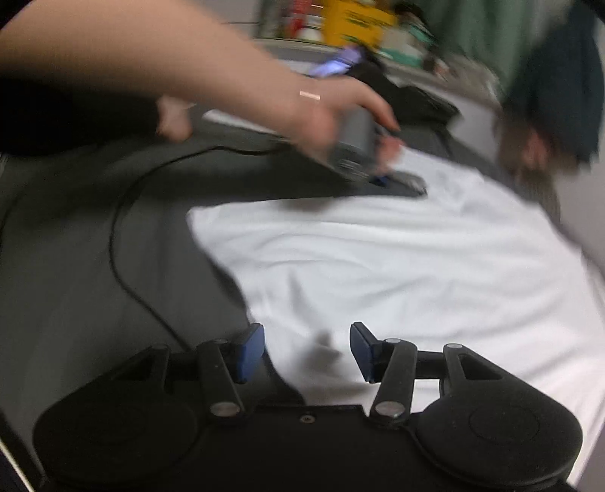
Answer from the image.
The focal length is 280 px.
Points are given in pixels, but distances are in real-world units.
the spot at pixel (490, 151) → the spot at pixel (272, 25) length = 1.402 m
the spot at pixel (428, 145) → the spot at pixel (509, 411) length = 0.712 m
the spot at pixel (376, 360) → the spot at pixel (432, 227) length = 0.255 m
